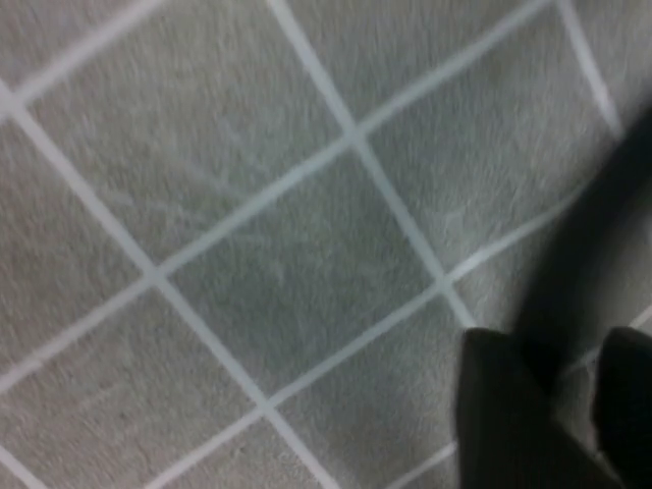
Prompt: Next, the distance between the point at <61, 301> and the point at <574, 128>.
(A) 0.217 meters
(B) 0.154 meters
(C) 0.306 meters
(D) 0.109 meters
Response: D

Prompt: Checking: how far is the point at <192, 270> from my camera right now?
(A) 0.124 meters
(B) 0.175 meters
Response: A

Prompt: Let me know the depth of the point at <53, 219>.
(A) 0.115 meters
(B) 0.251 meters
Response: A

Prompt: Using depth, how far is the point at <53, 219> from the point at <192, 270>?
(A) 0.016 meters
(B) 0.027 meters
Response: B

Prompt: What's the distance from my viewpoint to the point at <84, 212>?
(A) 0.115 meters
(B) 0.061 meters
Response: A

